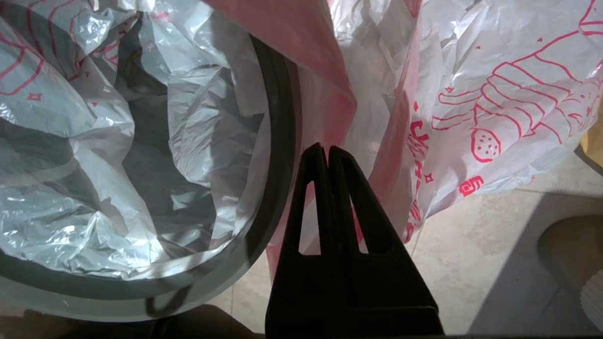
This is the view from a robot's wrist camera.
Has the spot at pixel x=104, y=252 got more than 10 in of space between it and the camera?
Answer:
nope
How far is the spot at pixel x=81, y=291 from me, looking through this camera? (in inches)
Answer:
7.6 in
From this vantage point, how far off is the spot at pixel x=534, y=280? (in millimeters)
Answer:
590 mm
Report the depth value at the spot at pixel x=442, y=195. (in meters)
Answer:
0.228 m
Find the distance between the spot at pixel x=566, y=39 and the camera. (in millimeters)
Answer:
273 mm
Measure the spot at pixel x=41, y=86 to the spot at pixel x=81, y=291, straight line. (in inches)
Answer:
5.1 in
